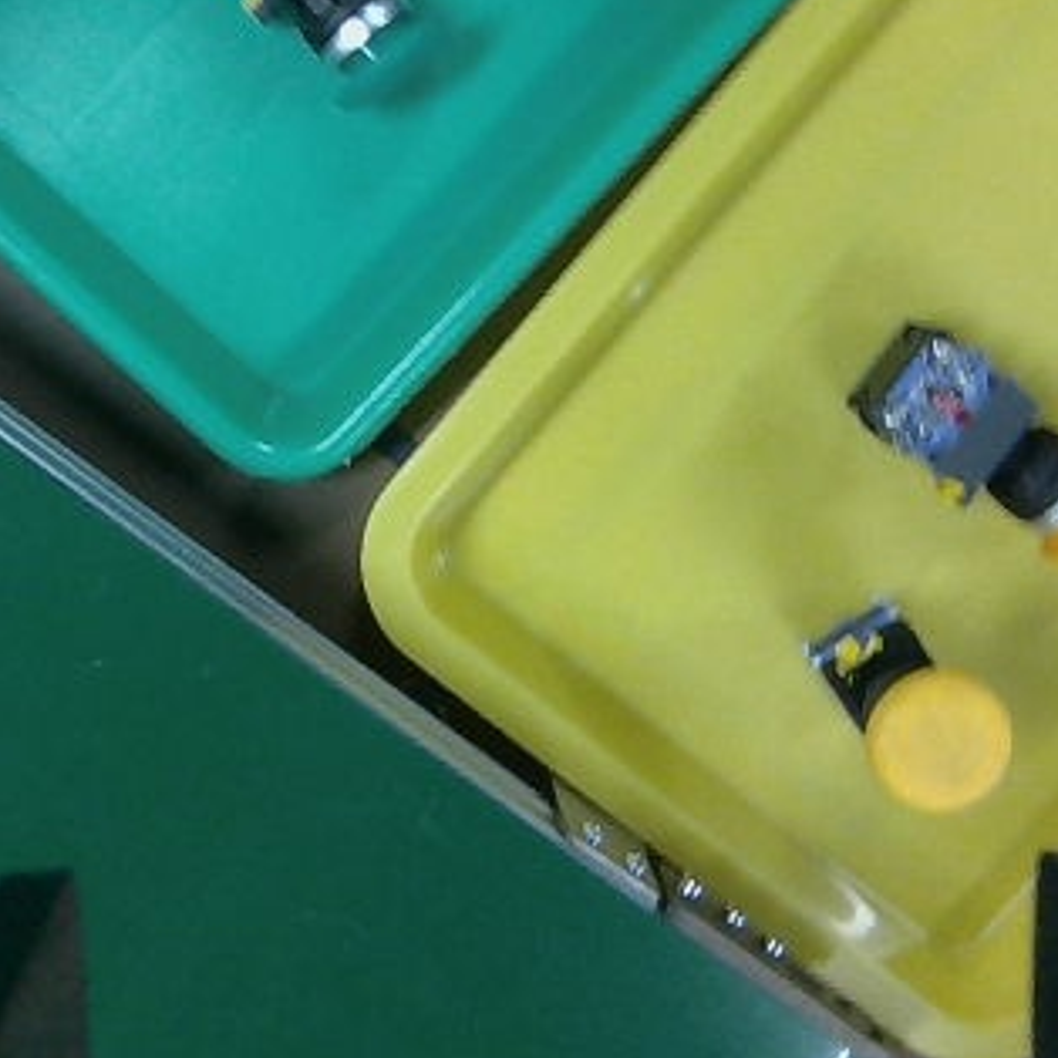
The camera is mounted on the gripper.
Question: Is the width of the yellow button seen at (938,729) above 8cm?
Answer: No

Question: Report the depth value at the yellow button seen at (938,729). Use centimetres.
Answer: 40.7

